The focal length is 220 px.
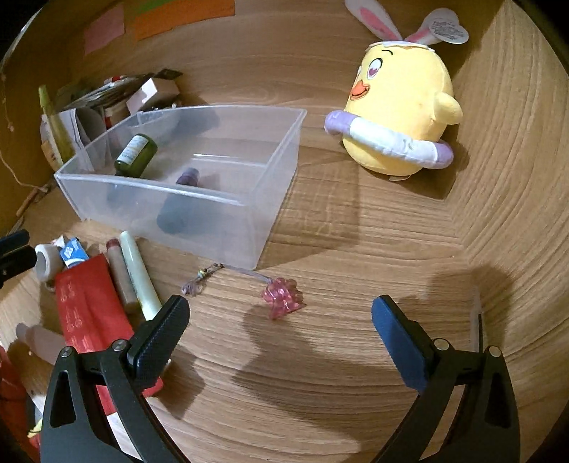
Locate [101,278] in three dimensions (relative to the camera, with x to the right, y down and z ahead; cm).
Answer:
(-13.9, 3.5, 12.2)

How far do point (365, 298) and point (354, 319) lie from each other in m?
0.019

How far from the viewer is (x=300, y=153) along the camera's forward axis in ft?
0.944

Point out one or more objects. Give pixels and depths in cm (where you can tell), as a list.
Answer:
- dark purple bottle (177, 208): 12.7 cm
- pink bead charm (282, 298): 14.7 cm
- yellow chick plush (398, 117): 17.0 cm
- green bottle (136, 154): 21.0 cm
- red pouch (84, 310)
- pale green tube (139, 274): 14.0 cm

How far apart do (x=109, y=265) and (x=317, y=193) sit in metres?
0.215

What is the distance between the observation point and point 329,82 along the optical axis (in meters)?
0.286

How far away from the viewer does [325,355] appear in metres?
0.122

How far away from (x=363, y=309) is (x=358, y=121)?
16.5 cm

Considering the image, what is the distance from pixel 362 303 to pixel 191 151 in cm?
28.3

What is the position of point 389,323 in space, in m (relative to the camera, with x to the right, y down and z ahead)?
(0.047, 0.041, 0.085)

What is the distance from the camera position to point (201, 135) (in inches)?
10.10

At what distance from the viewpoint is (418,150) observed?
162 mm

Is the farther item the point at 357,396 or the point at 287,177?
the point at 287,177

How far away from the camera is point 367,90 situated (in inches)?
7.32

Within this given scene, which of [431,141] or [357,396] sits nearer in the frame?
[357,396]

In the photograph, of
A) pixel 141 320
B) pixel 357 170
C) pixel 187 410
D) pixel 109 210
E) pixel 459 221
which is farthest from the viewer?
pixel 357 170

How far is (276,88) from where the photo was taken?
12.06 inches

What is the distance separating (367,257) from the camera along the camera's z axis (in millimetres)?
173
